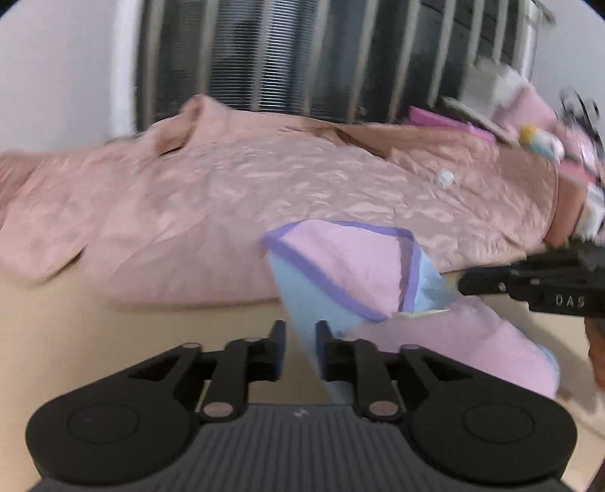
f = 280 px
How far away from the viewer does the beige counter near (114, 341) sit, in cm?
15.2 centimeters
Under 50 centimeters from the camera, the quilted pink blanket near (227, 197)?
Yes
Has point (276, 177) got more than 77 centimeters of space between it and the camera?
No
